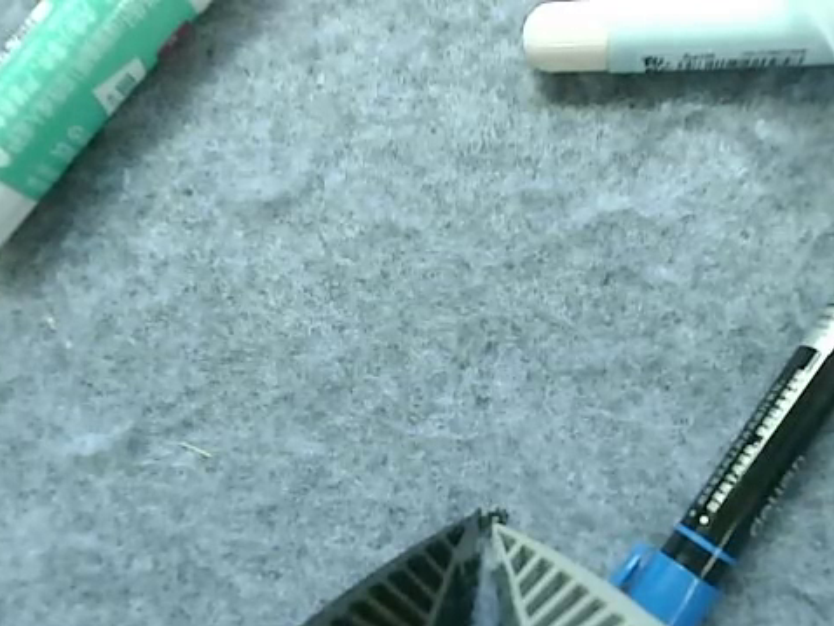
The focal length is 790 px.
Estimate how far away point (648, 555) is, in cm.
12.9
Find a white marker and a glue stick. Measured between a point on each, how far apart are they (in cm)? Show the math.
White marker: at (698, 37), depth ≈ 13.2 cm
Glue stick: at (53, 98), depth ≈ 13.5 cm
Offset across the image ≈ 11.0 cm
Depth offset = 13.5 − 13.2 = 0.3 cm
Distance = √(offset across the image² + depth offset²) = √(11.0² + 0.3²) = 11.0 cm
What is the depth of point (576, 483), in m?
0.137
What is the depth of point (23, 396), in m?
0.145
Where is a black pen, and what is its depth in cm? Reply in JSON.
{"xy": [784, 436], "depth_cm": 12.5}
